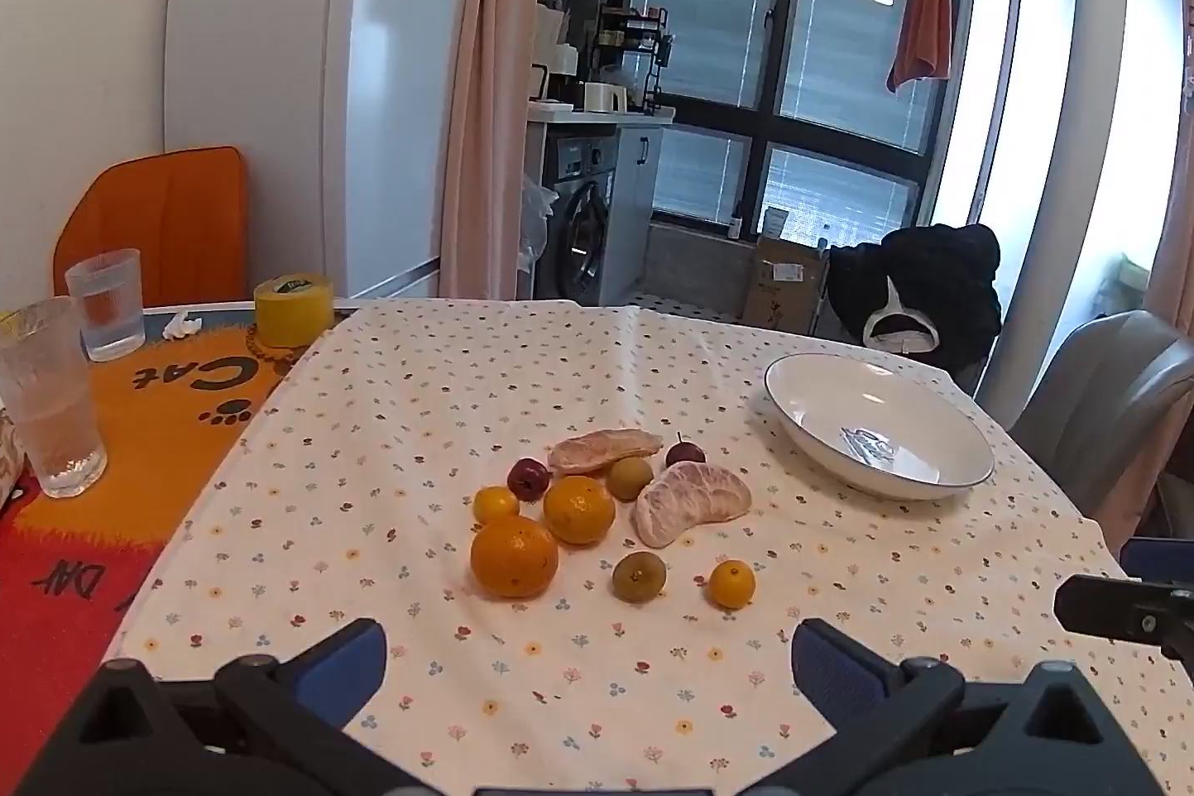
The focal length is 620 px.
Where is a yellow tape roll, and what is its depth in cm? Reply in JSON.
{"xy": [292, 307], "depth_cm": 50.6}
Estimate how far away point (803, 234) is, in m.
2.69
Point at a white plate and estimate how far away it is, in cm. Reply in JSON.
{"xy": [867, 423], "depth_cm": 51.0}
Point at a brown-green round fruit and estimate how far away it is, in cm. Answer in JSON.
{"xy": [641, 576], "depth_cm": 31.0}
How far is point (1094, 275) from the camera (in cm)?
103.1
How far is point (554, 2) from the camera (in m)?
2.07
